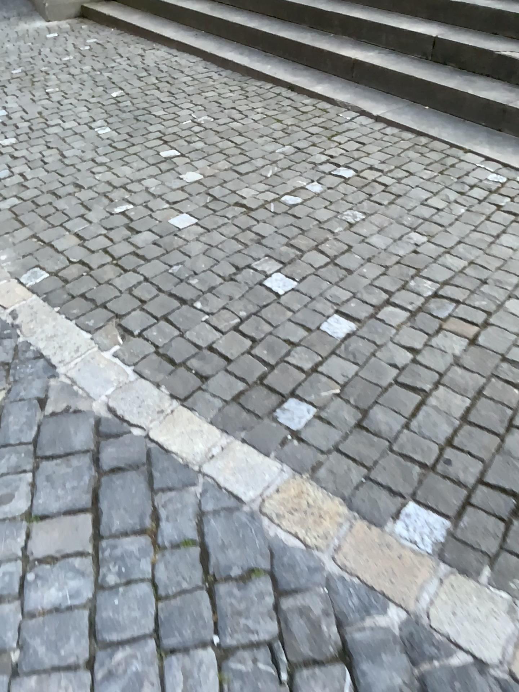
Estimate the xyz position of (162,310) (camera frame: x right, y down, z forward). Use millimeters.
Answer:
(-351, -101, 2109)

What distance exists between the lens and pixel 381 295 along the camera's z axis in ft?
6.98

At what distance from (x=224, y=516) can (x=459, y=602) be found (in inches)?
22.7

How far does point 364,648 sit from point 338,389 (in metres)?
0.75

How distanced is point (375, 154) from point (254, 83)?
1.51 metres

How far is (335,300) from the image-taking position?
2.12m

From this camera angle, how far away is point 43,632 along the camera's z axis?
1234 mm

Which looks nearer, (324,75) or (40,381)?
(40,381)

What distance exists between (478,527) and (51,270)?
186 cm

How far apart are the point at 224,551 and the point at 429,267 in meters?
1.39

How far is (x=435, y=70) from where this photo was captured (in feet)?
11.8

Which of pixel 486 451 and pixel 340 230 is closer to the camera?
pixel 486 451

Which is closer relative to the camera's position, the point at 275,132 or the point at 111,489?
the point at 111,489

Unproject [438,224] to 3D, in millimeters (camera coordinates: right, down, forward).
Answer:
(776, -494, 2500)

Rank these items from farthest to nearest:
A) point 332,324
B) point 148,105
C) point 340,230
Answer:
point 148,105, point 340,230, point 332,324

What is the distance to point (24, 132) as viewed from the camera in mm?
3670

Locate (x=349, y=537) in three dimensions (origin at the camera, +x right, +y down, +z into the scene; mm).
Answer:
(219, 484, 1403)

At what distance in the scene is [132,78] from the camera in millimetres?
4441

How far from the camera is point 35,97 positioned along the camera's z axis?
13.9 feet

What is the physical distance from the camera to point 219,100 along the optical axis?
395cm

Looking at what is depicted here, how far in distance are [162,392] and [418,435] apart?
78 cm

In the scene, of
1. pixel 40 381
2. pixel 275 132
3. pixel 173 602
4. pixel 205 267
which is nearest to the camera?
pixel 173 602

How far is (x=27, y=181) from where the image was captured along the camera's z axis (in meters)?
3.09
